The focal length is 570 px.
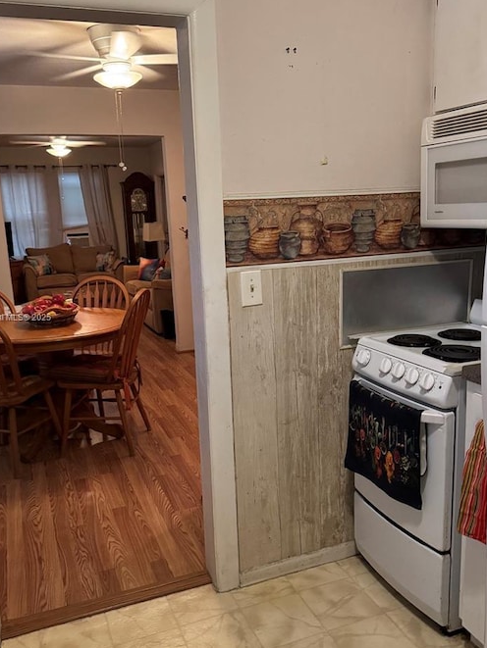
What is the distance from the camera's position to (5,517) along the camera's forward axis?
9.11ft

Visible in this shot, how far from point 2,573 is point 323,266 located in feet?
5.89

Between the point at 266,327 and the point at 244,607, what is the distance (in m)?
1.03

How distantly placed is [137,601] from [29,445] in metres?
1.72

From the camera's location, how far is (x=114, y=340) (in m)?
3.43

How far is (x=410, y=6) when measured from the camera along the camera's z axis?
2047 millimetres

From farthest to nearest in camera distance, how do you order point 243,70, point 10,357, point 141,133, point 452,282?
1. point 141,133
2. point 10,357
3. point 452,282
4. point 243,70

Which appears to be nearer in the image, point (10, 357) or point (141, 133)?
point (10, 357)

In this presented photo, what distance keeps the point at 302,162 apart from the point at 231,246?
1.31 ft

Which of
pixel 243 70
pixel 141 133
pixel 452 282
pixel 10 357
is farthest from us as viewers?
pixel 141 133

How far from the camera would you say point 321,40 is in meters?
1.95

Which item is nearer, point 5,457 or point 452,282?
point 452,282

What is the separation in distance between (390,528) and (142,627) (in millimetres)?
939

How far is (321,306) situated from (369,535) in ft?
2.94

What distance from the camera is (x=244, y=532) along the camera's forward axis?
2.19 meters

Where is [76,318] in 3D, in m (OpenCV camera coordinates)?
(-1.11, -0.04, 3.77)

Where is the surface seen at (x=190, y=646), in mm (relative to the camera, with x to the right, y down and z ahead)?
(-175, 1076, 1917)

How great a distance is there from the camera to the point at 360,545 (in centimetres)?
228

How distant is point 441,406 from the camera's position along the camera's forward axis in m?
1.74

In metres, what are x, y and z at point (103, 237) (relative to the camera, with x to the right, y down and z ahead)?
(-2.42, -1.50, 9.85)

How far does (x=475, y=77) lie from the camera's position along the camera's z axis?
194cm

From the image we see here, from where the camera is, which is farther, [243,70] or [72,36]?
[72,36]

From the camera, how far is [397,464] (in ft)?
6.17
